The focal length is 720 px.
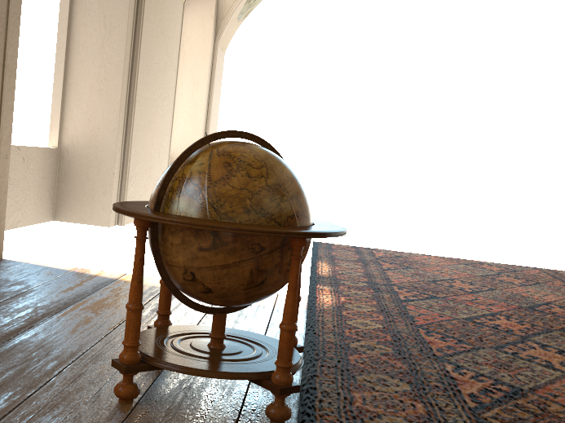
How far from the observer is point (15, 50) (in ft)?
23.3

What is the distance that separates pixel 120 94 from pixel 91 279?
495cm

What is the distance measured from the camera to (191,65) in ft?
61.5

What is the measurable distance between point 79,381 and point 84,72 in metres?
7.98

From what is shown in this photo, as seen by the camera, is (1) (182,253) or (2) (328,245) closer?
(1) (182,253)

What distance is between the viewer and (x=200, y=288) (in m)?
3.67

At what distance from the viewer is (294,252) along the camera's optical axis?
354 cm

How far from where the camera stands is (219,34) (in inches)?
750

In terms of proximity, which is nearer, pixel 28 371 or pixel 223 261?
pixel 223 261

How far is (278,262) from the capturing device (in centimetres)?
365

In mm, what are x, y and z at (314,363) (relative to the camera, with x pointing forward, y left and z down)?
(4679, -205, 982)

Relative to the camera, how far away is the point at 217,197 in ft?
11.6

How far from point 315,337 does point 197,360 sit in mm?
1856

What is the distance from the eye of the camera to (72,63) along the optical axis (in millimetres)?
10994

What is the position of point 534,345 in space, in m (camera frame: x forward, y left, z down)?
(6.03, -2.06, 1.10)

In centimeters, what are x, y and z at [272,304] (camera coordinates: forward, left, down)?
(659, 9, 85)

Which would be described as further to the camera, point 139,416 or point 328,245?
point 328,245

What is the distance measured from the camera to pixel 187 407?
3668 millimetres

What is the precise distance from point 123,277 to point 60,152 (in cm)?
472

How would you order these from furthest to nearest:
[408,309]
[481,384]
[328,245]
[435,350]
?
[328,245] → [408,309] → [435,350] → [481,384]

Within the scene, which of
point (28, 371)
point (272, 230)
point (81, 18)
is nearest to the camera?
point (272, 230)

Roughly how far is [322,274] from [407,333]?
2.77m

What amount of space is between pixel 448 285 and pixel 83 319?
16.6 feet
